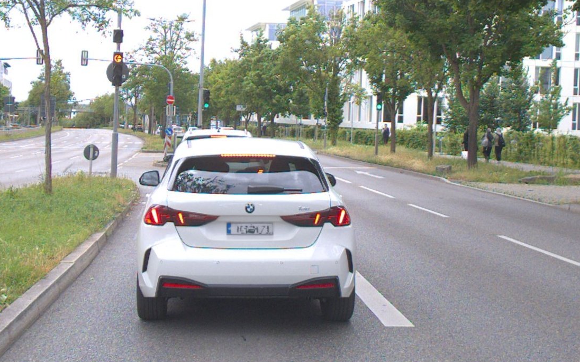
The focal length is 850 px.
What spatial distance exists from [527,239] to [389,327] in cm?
672

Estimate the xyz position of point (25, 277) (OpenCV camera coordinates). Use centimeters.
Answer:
(-247, 86, 789)

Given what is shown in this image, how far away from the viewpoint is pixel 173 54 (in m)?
65.5

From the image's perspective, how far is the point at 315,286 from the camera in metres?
6.55

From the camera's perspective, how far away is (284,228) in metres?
6.54

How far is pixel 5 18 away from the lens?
54.0 ft

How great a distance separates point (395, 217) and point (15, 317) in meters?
10.5

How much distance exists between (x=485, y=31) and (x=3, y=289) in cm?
2823

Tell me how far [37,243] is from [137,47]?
69.1 metres

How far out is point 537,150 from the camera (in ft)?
135

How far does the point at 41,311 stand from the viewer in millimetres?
7056

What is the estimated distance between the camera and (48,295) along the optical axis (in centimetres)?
740

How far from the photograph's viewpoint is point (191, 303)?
651 centimetres

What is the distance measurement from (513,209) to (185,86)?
158 feet

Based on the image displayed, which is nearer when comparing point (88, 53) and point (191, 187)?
point (191, 187)

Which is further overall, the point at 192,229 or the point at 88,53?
the point at 88,53

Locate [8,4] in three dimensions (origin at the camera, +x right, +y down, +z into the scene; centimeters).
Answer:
(-500, -299, 1480)

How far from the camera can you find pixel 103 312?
7412 millimetres

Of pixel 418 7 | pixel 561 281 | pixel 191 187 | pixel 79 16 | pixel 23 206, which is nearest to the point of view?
pixel 191 187

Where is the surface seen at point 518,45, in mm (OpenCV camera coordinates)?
(8590, -4877, 32486)

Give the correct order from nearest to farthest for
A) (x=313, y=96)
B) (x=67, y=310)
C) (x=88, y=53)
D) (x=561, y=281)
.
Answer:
(x=67, y=310), (x=561, y=281), (x=88, y=53), (x=313, y=96)

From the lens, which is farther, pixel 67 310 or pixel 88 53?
pixel 88 53

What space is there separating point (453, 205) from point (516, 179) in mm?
9453
